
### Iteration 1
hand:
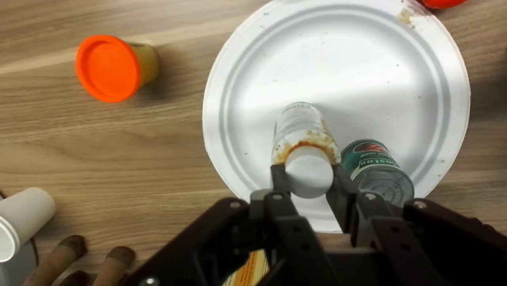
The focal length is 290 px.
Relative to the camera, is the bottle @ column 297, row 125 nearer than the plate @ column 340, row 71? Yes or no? Yes

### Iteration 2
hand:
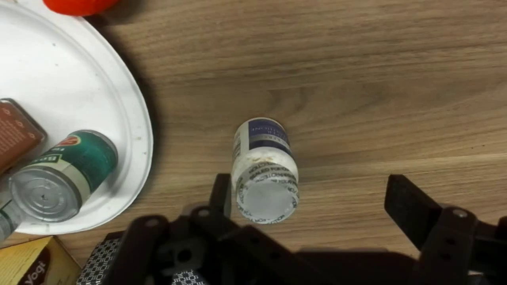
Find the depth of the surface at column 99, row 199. 10.2 in
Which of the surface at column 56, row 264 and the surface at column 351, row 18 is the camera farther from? The surface at column 56, row 264
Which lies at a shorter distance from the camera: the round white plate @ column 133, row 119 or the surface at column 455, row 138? The round white plate @ column 133, row 119
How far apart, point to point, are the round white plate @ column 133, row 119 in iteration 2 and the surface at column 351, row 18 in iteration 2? 7.0 in
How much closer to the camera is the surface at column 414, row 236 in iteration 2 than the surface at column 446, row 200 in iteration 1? 5.7 in
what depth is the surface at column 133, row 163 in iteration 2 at 9.4 in
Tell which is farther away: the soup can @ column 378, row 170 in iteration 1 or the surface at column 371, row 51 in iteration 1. The surface at column 371, row 51 in iteration 1
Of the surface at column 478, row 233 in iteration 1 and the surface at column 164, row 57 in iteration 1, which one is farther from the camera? The surface at column 164, row 57 in iteration 1
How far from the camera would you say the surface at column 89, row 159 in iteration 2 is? 8.6 in
